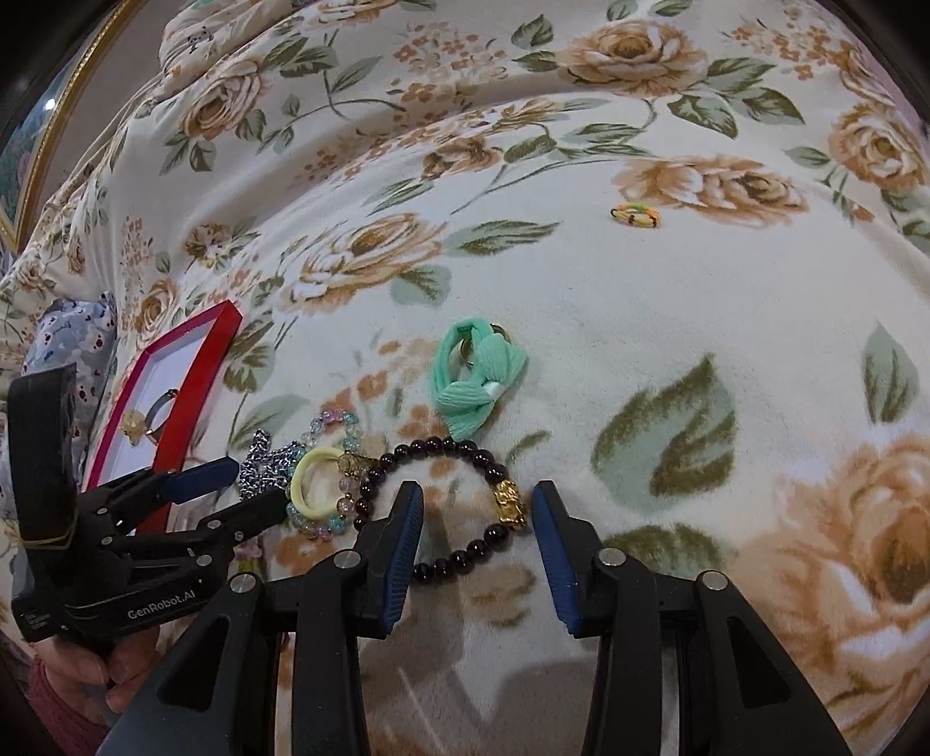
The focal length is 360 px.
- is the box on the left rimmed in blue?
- No, the rim of the box on the left is red.
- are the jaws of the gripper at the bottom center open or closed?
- open
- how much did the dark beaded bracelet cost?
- can't tell from the photo
- Any idea how wide the mint green scrunchie near <474, 378> is in mm?
- roughly 42 mm
- Give me the range from the camera to the mint green scrunchie near <474, 378>. (Unit: mm)
- It's about 144 mm away.
